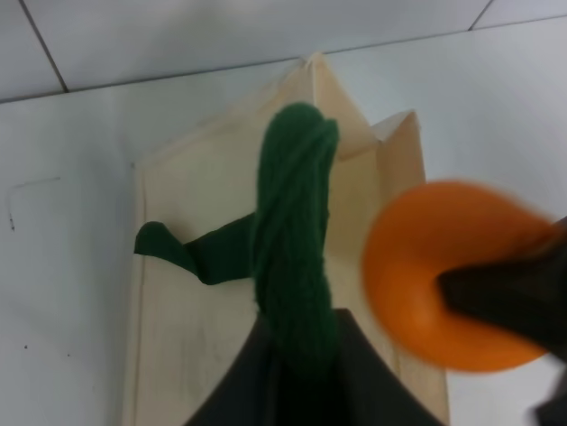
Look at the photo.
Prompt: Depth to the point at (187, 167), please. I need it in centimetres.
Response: about 50.4 cm

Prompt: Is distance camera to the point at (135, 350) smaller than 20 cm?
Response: no

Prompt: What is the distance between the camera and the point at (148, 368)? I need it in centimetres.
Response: about 46.7 cm

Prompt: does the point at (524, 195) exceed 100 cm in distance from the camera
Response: no

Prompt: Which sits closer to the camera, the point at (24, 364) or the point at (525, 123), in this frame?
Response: the point at (24, 364)

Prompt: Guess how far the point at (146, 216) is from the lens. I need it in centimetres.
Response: about 49.7 cm

